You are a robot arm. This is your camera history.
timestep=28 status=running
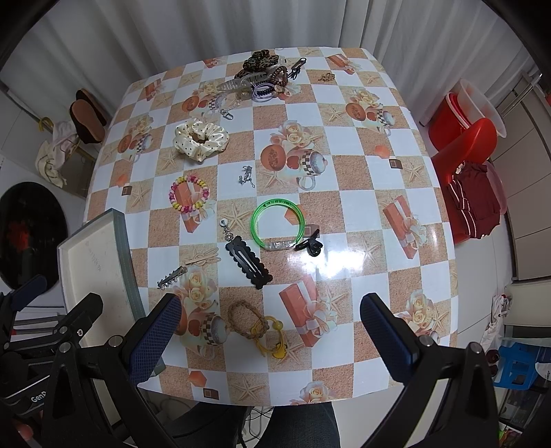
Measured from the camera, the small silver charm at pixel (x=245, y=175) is 0.331 m away.
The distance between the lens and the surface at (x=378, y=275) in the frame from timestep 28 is 0.286 m.
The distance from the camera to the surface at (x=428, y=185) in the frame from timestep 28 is 0.300 m.
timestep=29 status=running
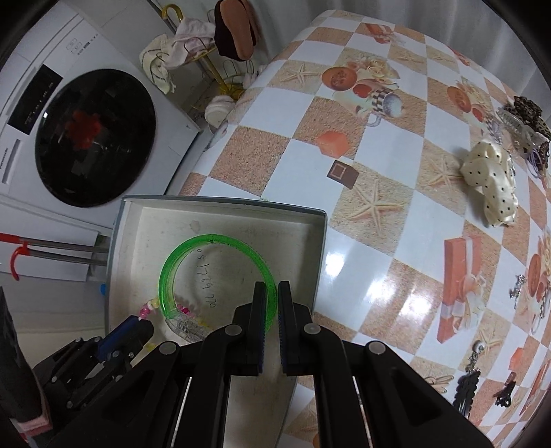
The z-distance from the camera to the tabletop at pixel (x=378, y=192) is 0.165 m.
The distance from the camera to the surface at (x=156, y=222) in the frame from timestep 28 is 0.327 m.
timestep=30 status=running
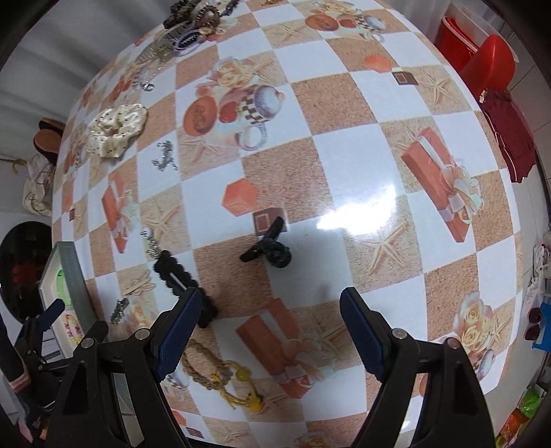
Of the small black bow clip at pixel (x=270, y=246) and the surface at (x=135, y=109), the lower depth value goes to the small black bow clip at pixel (x=270, y=246).
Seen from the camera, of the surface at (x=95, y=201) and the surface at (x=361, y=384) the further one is the surface at (x=95, y=201).
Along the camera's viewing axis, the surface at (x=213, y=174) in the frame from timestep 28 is 0.338 m out.
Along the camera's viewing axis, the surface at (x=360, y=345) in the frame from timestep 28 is 0.265 m out.
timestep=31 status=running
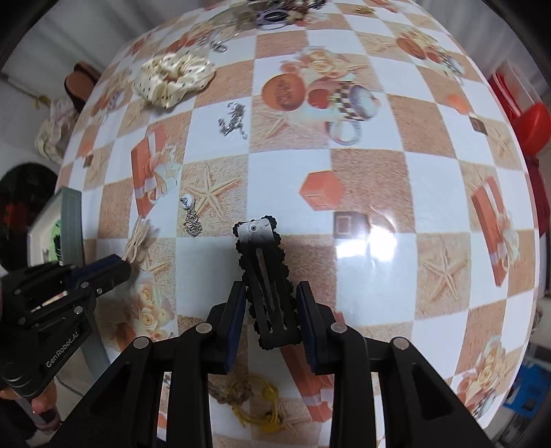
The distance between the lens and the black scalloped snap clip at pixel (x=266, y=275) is 0.122 m.
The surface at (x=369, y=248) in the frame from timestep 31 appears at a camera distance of 0.139 m.
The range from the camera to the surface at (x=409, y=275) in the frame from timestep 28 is 0.280 m.
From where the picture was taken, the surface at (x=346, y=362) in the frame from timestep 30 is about 0.151 m away.
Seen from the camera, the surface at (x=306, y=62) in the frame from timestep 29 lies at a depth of 0.208 m.
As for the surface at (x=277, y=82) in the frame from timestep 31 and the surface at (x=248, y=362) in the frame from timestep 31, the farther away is the surface at (x=277, y=82) in the frame from timestep 31.
